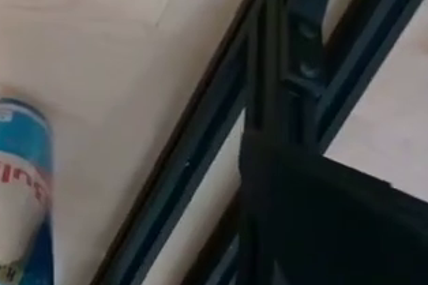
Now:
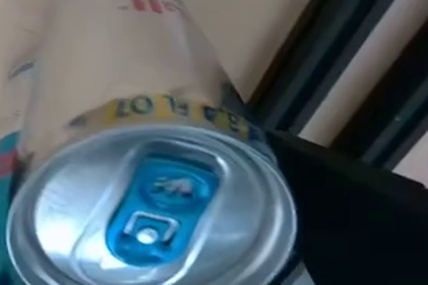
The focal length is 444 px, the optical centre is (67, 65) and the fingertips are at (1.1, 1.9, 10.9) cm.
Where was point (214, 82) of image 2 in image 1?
[19, 246]
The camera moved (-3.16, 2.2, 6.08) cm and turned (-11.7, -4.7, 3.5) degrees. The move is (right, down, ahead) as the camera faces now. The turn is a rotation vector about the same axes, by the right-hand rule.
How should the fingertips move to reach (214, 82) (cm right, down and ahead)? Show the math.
Same point in image 1: (19, 246)
Lens distortion: small
With the camera's turn undone = (19, 246) rotated by (11.7, 4.7, -3.5) degrees = (65, 148)
Disparity in x = 65 − 214 = -149 px
Pixels from centre = 65 − 67 = -2 px
Depth = (focal length × move right − pixels from centre × move ahead) / disparity = (444 × (-3.16) − (-2) × 6.08) / (-149) = (-1403.04 − (-12.16)) / (-149) = -1390.88 / (-149) = 9.3 cm
Right of the camera = (x − centre x) × depth / focal length = (214 − 67) × 9.3 / 444 = 3.1 cm
Down from the camera = (y − centre y) × depth / focal length = (82 − 65) × 9.3 / 444 = 0.4 cm
Offset = (right, down, depth) − fingertips = (3.1, 0.4, 9.3) − (1.1, 1.9, 10.9) = (2.0, -1.5, -1.6) cm
Between the fingers? no
